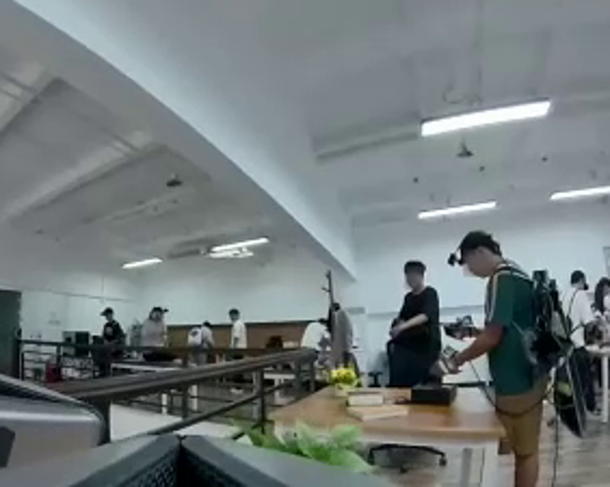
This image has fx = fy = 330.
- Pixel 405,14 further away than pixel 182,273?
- no
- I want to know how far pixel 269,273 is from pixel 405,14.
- Around 15.9 ft.
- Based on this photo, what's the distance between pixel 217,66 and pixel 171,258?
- approx 15.3 ft
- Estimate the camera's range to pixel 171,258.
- Roughly 19.7 ft.
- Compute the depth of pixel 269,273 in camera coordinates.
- Its depth is about 21.2 ft.
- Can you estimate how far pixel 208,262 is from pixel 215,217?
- About 3.2 ft apart.
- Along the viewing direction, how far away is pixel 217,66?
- About 6.8 ft.
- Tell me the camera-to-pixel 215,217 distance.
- 19.3 ft, roughly.
